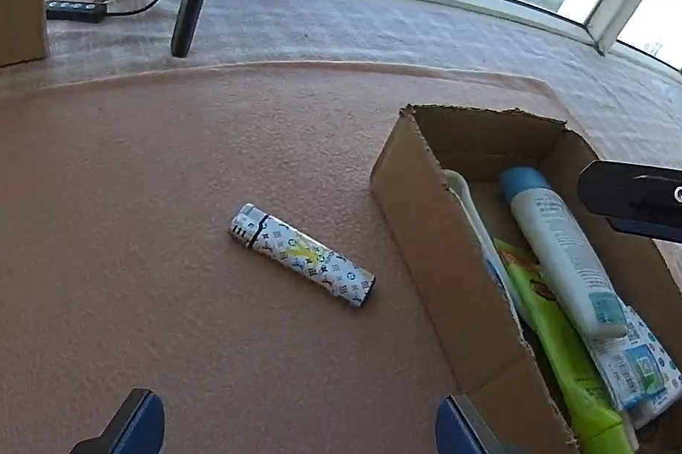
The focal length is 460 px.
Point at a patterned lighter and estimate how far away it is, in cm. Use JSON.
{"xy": [267, 235], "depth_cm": 24.4}
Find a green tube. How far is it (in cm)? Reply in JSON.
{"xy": [595, 421], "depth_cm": 19.3}
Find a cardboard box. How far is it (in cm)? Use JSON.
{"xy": [496, 368], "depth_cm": 20.0}
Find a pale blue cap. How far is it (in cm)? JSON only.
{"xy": [521, 178], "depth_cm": 29.3}
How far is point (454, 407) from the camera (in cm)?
9.9
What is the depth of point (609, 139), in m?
0.476
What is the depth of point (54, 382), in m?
0.184
